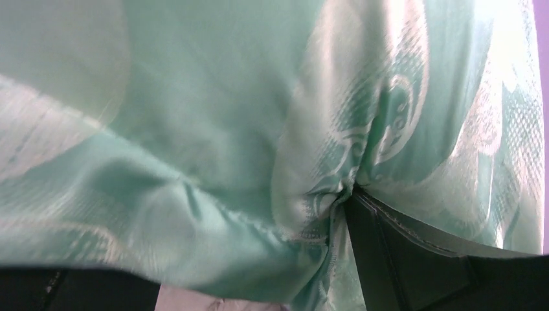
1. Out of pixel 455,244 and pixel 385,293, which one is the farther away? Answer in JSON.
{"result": "pixel 385,293"}
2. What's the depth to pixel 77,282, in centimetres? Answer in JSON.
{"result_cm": 7.0}
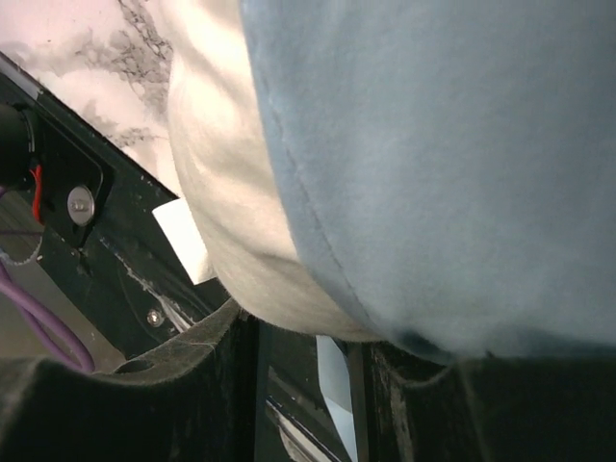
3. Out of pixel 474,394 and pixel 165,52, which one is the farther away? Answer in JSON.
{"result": "pixel 165,52"}
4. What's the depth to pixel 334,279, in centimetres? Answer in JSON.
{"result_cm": 7.3}
